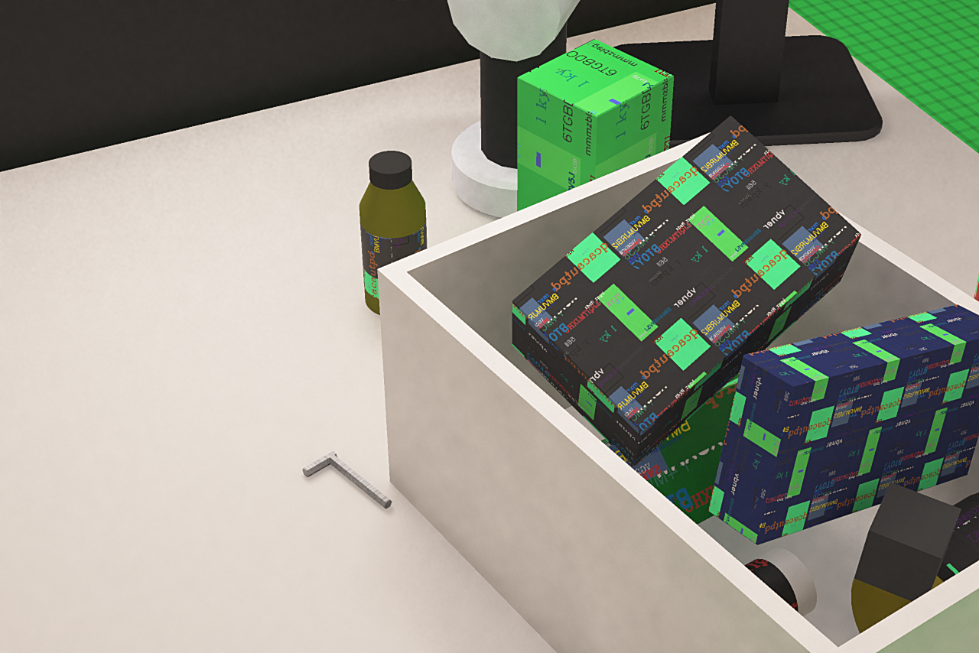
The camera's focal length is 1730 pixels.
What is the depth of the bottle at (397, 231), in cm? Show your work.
Real span ~ 4.6 cm
Edges: (361, 233), (426, 230)
Span in the image = sqrt((426 - 361)**2 + (233 - 230)**2) = 65 px
Distance from the camera = focal length * real span / span in the image = 1730 * 4.6 / 65 = 122.4 cm
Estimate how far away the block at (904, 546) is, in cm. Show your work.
Real span ~ 5.4 cm
Edges: (888, 591), (924, 495)
Span in the image = sqrt((924 - 888)**2 + (591 - 495)**2) = 103 px
Distance from the camera = focal length * real span / span in the image = 1730 * 5.4 / 103 = 90.7 cm
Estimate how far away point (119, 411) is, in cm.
117.4
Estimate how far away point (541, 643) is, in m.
1.008
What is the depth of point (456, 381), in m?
0.981
